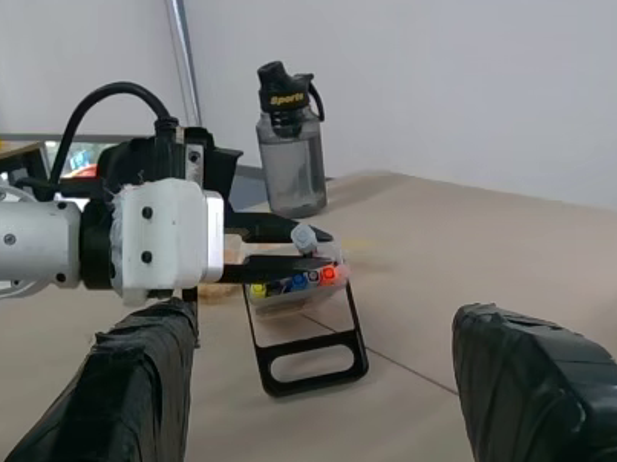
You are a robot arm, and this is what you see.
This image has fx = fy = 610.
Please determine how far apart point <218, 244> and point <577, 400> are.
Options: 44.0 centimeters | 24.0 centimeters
24.0 centimeters
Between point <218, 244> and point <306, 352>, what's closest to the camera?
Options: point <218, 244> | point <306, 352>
point <218, 244>
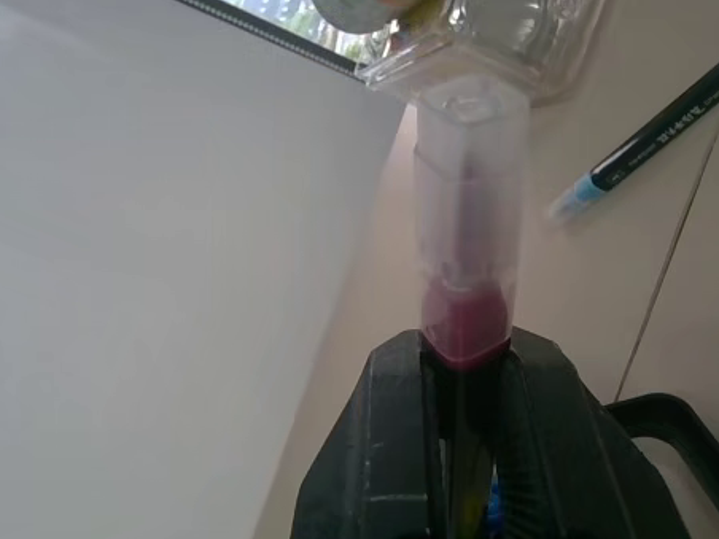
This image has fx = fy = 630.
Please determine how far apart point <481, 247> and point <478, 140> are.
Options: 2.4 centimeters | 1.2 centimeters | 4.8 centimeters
1.2 centimeters
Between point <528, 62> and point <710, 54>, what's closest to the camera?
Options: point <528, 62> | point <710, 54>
point <710, 54>
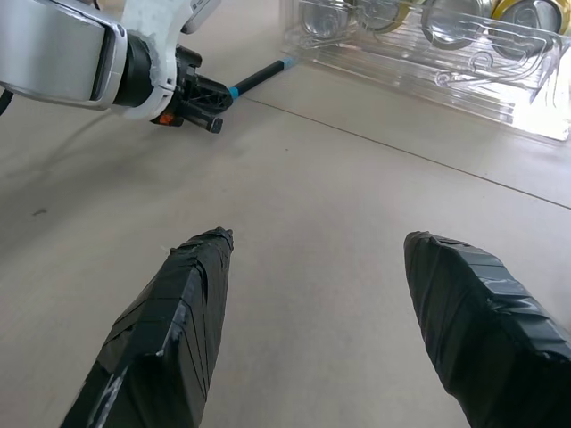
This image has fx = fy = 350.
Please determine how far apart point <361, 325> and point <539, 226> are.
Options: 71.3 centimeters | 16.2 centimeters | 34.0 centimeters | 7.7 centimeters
16.2 centimeters
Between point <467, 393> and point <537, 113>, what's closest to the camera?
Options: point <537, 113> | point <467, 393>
point <467, 393>
